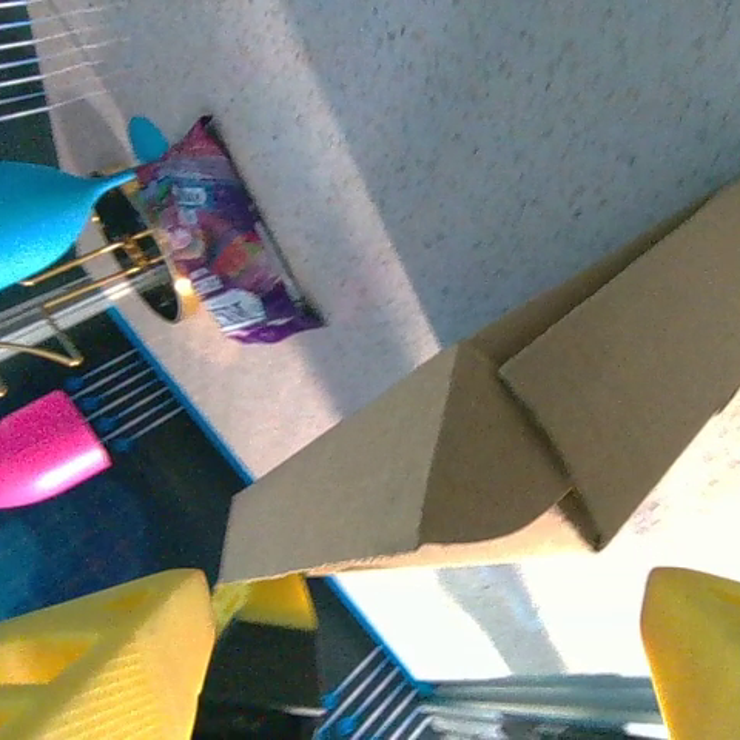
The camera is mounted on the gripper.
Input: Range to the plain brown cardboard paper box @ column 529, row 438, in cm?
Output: about 11.6 centimeters
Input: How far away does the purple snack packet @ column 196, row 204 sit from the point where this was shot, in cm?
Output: about 40.3 centimeters
